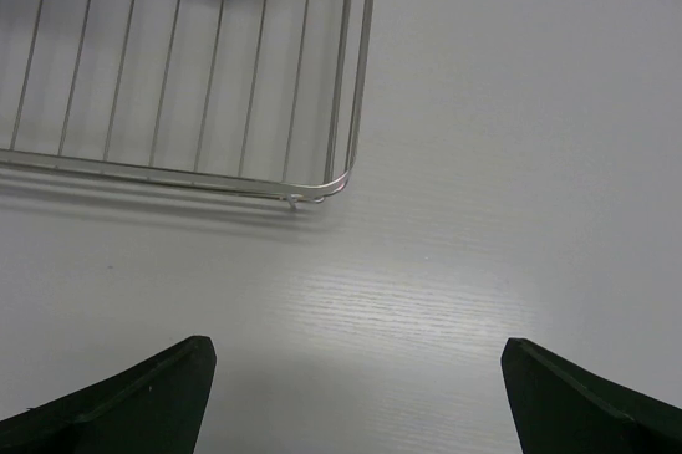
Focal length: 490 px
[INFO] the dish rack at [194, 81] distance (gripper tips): 293 mm
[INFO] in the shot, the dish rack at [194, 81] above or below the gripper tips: above
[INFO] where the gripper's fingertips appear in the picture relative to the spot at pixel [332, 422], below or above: above
